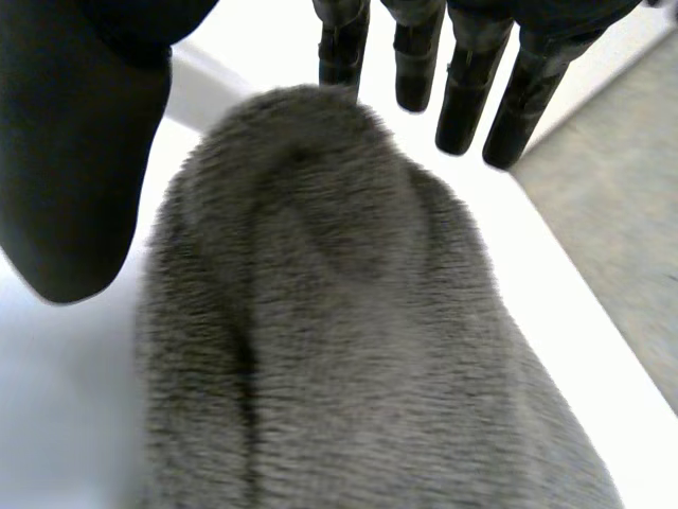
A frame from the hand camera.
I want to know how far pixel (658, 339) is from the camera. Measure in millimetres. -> 580 mm
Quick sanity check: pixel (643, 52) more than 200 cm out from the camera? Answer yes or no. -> No
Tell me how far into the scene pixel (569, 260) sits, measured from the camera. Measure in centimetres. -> 70.8 cm
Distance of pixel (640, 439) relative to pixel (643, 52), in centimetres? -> 66.0 cm
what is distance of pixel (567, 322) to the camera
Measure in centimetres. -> 49.4 cm
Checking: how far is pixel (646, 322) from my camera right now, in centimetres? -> 59.8 cm
